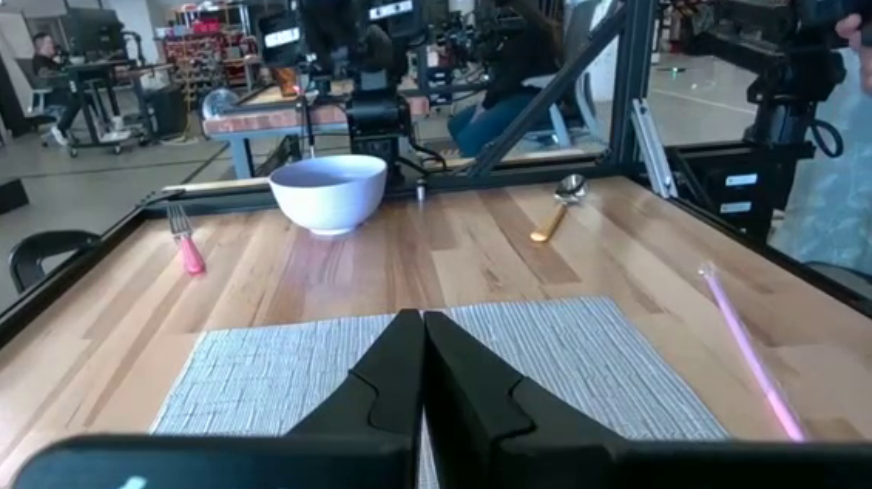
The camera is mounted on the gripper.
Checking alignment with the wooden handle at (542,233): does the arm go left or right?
I'd say right.
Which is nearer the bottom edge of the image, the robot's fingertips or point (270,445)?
Point (270,445) is closer to the bottom edge than the robot's fingertips.
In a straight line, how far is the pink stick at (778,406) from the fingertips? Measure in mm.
About 287 mm from the pink stick at (778,406).
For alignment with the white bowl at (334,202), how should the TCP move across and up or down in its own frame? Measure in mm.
To line the gripper up with the white bowl at (334,202) in its own frame, it should move 66 mm left and 83 mm down.
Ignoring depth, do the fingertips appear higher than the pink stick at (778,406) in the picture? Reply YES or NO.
YES.
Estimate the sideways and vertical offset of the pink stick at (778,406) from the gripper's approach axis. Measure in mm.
Aligning the claw with the pink stick at (778,406) in gripper coordinates takes 216 mm right and 126 mm down.
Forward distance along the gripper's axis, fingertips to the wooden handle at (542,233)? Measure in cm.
39.7 cm from the fingertips.
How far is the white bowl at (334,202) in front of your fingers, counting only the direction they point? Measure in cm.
It's 43.6 cm.
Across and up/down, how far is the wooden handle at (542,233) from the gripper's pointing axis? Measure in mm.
It's 153 mm right and 105 mm down in the gripper's frame.
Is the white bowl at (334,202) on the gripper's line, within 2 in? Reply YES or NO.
NO
